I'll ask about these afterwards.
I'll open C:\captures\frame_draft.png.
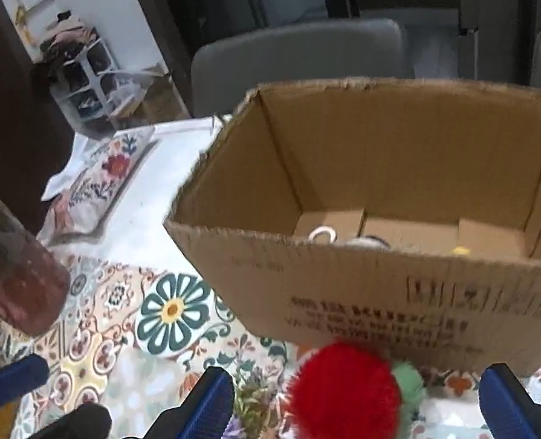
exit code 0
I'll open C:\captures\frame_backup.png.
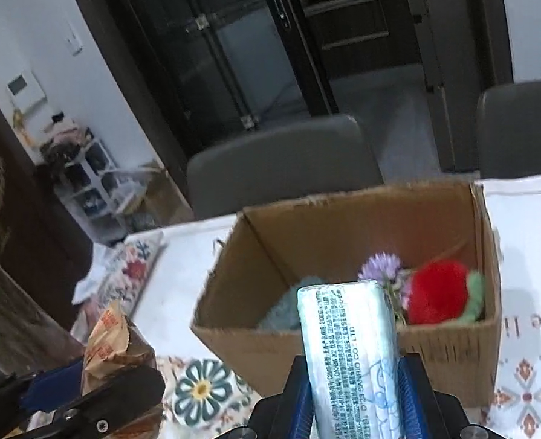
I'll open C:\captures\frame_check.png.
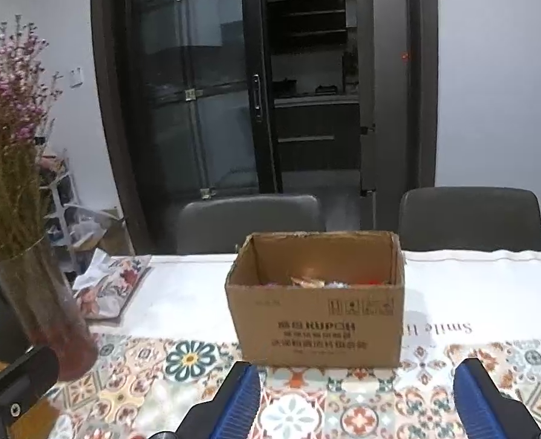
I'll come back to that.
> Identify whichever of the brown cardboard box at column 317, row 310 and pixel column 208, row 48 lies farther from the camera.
pixel column 208, row 48
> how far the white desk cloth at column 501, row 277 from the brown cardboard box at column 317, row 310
~434mm
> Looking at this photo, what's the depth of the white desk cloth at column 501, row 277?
~633mm
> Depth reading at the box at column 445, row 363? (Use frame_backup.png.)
~216mm
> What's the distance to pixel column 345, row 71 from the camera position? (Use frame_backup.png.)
~3146mm
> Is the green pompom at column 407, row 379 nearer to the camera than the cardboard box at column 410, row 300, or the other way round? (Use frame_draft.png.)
the cardboard box
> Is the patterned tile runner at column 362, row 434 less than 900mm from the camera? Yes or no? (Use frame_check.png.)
yes
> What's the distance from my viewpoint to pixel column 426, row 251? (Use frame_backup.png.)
~343mm
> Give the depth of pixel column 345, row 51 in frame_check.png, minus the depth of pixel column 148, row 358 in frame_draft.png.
3090mm
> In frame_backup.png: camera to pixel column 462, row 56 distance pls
~1263mm
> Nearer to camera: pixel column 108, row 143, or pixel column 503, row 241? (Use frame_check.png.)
pixel column 503, row 241
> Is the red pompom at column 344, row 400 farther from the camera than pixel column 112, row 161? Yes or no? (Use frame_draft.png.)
no
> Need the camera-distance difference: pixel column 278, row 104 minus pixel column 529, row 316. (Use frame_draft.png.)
~149mm
